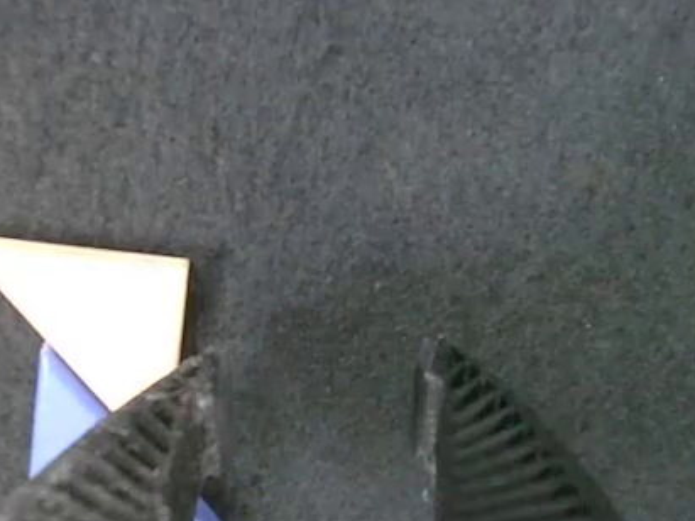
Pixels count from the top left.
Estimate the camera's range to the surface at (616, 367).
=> Approximately 143 mm
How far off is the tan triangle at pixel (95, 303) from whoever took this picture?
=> Approximately 120 mm
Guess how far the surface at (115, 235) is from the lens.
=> Approximately 125 mm
